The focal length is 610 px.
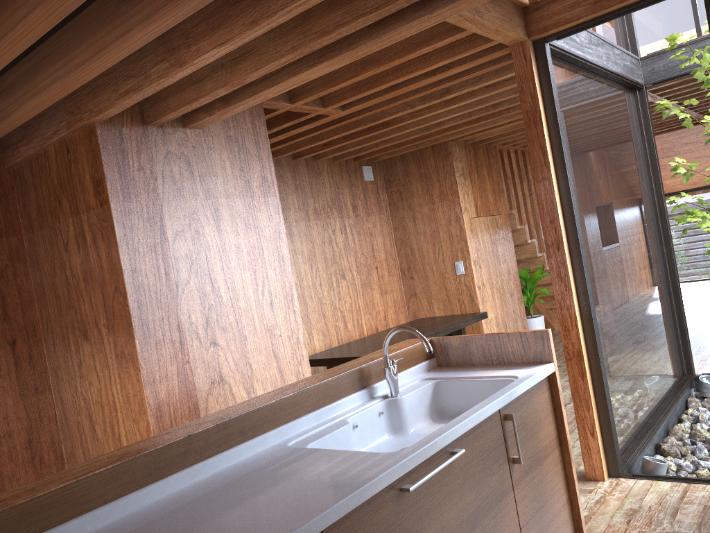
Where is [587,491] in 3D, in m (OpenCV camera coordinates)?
(1.12, 1.11, 3.09)

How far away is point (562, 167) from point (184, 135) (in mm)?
1888

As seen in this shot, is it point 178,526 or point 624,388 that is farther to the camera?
point 624,388

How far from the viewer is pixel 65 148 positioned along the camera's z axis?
2726 millimetres

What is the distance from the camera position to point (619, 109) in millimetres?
4354

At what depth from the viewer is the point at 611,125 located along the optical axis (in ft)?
13.6

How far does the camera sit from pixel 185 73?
219 cm

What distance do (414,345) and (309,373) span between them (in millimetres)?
865

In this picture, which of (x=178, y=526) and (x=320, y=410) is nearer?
(x=178, y=526)

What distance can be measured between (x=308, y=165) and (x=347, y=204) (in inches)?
22.5

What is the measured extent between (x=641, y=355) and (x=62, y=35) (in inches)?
144

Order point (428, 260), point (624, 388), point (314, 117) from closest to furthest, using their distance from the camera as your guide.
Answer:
point (624, 388) < point (314, 117) < point (428, 260)

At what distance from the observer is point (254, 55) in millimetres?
2293

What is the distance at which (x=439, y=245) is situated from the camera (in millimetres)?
5986

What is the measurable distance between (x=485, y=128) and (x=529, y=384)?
11.8ft

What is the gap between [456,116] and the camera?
16.1 ft

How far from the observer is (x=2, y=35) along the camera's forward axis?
1.71m

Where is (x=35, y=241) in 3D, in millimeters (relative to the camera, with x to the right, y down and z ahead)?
(-1610, -141, 3005)

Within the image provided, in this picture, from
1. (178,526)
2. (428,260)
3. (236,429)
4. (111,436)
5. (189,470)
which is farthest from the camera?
(428,260)

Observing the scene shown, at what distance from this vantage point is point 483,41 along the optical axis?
121 inches

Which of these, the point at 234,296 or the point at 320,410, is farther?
the point at 234,296

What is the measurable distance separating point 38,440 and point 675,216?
10.3m

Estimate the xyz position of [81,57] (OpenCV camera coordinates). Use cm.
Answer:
(-92, -69, 199)
